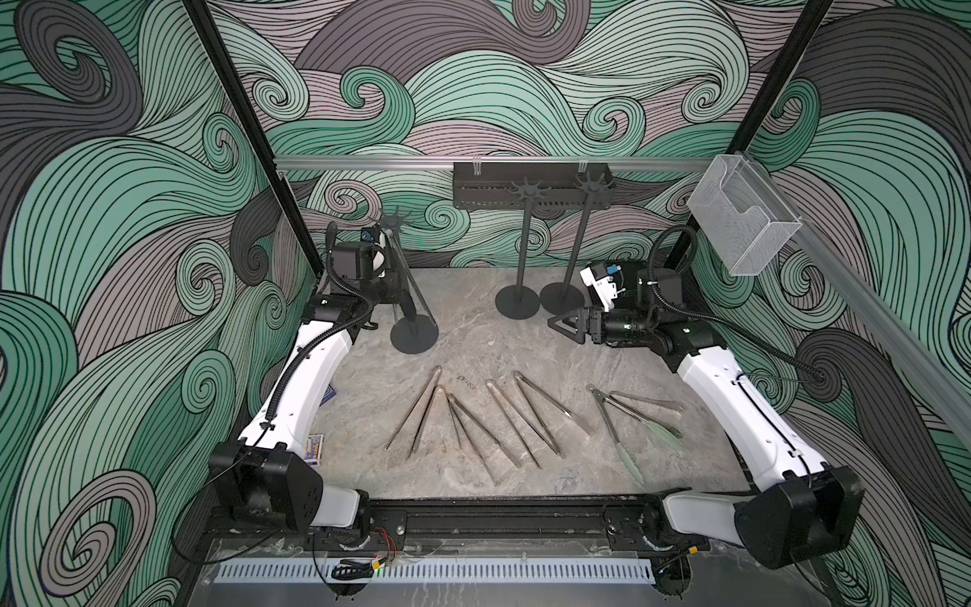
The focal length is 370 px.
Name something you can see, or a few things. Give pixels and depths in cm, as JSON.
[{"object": "green tipped metal tongs", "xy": [663, 435], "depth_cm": 86.4}, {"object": "clear tipped metal tongs", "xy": [641, 399], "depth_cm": 93.9}, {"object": "black base rail", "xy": [605, 525], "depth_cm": 75.1}, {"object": "centre steel tongs", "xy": [468, 426], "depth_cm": 89.6}, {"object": "right steel tongs", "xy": [493, 397], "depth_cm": 94.2}]
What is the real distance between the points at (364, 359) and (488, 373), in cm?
34.6
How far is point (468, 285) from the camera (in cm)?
120.1
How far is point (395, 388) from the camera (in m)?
0.964
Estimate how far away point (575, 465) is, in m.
0.838
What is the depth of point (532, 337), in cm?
106.7
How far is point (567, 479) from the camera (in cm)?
81.7
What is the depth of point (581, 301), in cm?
114.8
